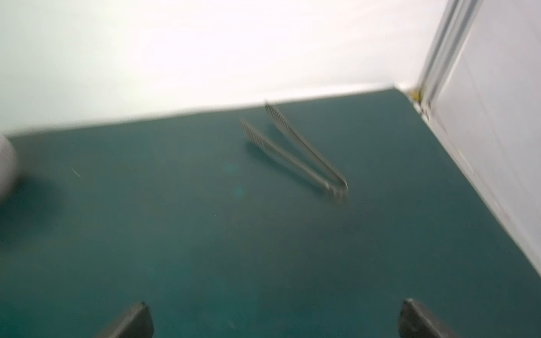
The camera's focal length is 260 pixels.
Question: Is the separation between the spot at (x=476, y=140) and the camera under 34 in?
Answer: yes

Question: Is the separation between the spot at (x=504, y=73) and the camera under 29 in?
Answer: yes

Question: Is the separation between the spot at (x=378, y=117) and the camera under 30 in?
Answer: yes

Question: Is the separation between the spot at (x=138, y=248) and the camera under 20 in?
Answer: yes

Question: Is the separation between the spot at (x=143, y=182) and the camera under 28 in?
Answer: yes

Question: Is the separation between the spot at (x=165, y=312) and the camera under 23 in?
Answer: yes

